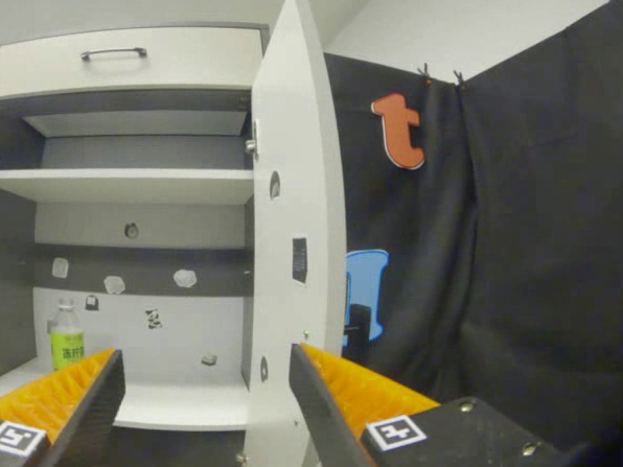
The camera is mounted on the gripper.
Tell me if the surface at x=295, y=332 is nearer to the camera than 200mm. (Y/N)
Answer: N
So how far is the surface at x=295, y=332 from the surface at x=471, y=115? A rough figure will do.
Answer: 1240mm
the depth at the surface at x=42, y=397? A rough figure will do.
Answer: 75mm
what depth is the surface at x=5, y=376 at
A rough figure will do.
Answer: 387mm
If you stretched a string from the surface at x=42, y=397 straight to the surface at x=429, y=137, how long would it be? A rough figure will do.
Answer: 1216mm
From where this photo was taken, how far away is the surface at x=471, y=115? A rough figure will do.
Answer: 1144mm
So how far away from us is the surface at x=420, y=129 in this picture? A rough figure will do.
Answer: 1080mm
